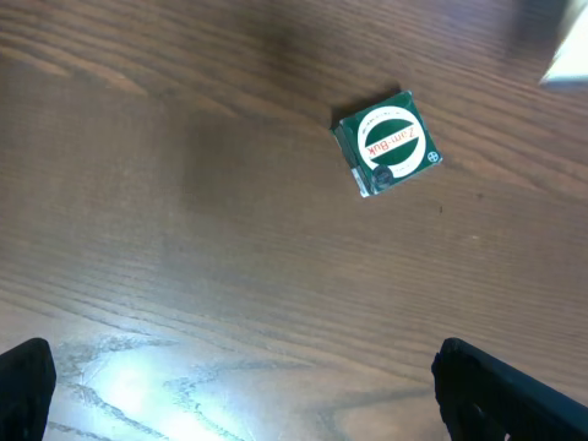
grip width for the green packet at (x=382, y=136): 2.6 in
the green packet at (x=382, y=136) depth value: 12.0 in
